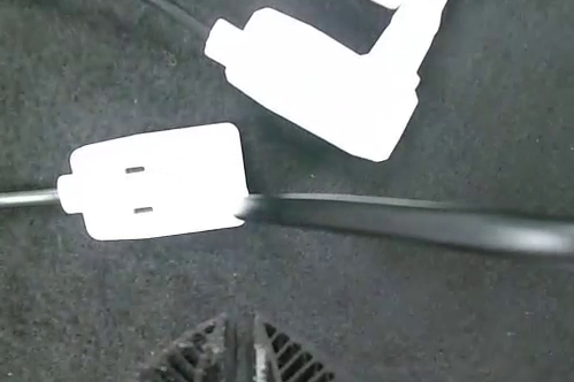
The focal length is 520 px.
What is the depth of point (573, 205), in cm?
17.2
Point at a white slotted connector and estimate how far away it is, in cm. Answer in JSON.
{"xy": [174, 182], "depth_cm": 14.9}
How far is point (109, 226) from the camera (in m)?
0.155
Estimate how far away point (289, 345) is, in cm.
12.0
